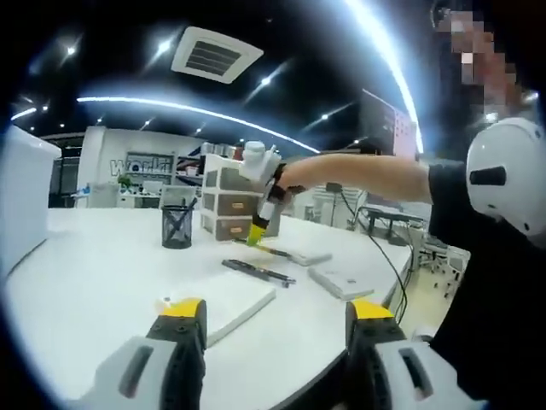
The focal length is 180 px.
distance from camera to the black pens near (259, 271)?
31.6 cm

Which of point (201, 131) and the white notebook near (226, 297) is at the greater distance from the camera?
point (201, 131)

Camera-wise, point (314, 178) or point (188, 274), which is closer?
point (188, 274)

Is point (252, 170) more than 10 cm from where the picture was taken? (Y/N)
Y

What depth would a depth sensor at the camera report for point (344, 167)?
30.1 cm

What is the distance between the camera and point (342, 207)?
506.2 cm

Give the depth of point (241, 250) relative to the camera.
44.3 cm

